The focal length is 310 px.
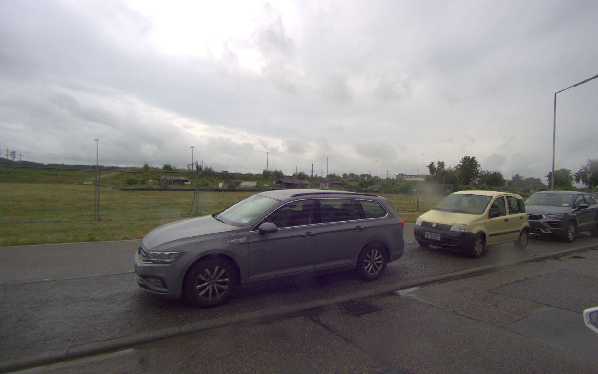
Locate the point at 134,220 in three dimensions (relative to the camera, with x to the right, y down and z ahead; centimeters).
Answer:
(-560, 99, 1027)

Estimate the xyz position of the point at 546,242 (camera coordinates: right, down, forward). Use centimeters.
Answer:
(770, 160, 964)

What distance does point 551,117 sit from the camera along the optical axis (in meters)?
21.8

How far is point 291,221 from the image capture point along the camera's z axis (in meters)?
4.62

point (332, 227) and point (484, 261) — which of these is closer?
point (332, 227)

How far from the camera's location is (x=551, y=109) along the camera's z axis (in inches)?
860

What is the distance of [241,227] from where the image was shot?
13.9ft

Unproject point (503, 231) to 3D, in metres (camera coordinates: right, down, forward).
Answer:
(5.13, 1.02, 7.79)

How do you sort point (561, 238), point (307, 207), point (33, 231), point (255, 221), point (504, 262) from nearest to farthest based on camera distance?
point (255, 221) → point (307, 207) → point (504, 262) → point (33, 231) → point (561, 238)

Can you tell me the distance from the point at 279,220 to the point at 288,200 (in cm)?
41

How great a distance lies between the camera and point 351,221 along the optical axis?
516 centimetres

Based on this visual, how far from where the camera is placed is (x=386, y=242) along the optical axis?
18.2 feet

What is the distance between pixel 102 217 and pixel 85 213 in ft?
6.43

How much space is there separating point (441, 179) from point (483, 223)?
76349 mm

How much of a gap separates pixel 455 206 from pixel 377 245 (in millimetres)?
3114

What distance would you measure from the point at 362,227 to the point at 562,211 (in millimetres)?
8675

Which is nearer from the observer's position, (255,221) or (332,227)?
(255,221)

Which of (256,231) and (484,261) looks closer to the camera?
(256,231)

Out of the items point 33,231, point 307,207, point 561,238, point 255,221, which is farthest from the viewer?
point 561,238

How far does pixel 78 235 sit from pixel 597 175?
4298 inches

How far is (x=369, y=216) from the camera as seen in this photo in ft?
17.7

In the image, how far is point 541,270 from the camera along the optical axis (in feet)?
21.2

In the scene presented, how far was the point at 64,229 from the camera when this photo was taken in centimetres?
832
